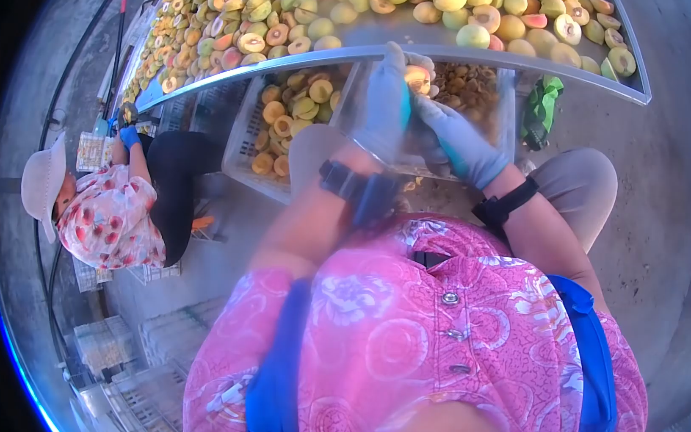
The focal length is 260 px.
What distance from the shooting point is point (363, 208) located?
30.9 centimetres

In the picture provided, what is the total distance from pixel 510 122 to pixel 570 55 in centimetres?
20.7

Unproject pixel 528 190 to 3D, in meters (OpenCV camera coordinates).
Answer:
(0.225, -0.032, 0.265)

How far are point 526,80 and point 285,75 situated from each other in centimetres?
70.7

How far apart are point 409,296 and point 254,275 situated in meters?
0.15

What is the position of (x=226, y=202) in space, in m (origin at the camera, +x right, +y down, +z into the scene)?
(-0.564, -0.063, 1.134)

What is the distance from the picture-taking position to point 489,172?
0.916 feet

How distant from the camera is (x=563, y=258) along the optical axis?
0.739ft

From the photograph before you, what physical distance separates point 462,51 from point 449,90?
330mm

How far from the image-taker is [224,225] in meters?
1.17

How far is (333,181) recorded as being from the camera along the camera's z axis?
307mm

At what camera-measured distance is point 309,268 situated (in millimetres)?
300

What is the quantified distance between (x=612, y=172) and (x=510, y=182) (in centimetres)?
19.3

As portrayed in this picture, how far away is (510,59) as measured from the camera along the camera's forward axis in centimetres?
29.2

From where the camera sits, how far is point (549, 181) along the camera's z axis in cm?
28.2

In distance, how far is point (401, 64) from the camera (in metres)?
0.27

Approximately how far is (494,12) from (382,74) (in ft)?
0.90

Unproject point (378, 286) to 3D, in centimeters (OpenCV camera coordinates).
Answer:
(2.6, 5.6, 20.3)
